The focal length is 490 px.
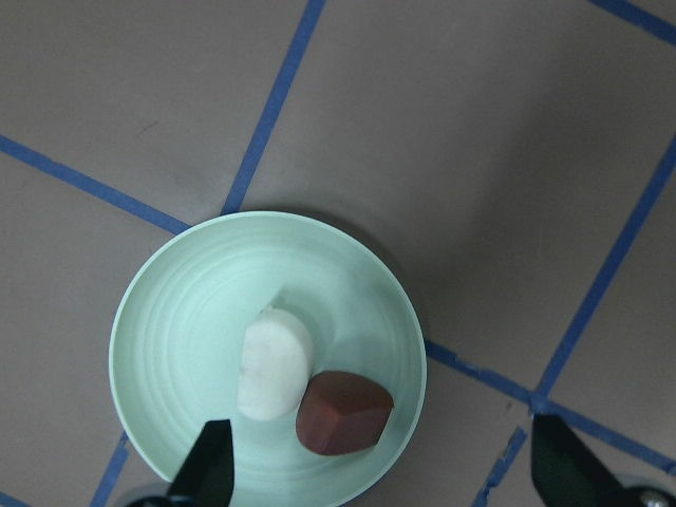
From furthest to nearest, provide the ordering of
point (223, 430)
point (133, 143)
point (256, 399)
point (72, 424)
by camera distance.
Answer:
point (72, 424) > point (133, 143) > point (256, 399) > point (223, 430)

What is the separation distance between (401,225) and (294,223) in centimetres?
7.2

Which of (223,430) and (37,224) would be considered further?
(37,224)

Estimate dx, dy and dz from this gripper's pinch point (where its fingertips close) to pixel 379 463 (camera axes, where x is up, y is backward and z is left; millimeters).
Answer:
(-77, -158, -13)

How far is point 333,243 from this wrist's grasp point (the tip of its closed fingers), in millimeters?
157

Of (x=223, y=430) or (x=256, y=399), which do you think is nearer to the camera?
(x=223, y=430)

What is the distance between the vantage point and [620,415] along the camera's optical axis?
332 millimetres

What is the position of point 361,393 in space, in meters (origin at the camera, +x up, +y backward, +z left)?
(-0.084, -0.297, -0.013)

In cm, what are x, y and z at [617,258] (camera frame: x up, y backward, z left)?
(-0.2, -31.8, -18.0)

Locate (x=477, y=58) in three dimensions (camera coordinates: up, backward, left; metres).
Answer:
(0.122, -0.304, -0.085)

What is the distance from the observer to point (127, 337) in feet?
1.029

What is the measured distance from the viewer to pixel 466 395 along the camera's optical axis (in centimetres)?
33.4

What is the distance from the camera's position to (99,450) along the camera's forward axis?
1.146 ft

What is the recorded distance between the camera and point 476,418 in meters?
0.336

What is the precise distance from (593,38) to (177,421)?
0.364 meters

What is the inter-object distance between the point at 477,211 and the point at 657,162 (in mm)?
116

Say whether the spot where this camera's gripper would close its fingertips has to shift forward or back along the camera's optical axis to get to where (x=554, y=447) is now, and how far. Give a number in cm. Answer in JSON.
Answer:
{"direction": "back", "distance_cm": 2.9}

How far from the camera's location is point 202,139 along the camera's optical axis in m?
0.316

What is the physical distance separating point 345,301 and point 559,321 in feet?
0.467

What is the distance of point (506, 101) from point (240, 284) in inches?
8.11

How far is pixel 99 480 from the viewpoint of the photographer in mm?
352

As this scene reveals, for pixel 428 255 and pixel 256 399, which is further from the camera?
pixel 428 255

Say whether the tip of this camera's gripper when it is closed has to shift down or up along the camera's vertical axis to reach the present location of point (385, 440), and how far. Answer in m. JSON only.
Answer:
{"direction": "down", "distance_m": 0.064}

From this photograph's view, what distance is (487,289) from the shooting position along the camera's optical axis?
324 mm

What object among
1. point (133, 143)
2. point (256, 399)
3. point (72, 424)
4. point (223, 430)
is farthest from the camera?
point (72, 424)

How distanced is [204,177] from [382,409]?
0.608 feet

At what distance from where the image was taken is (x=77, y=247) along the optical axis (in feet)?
1.078
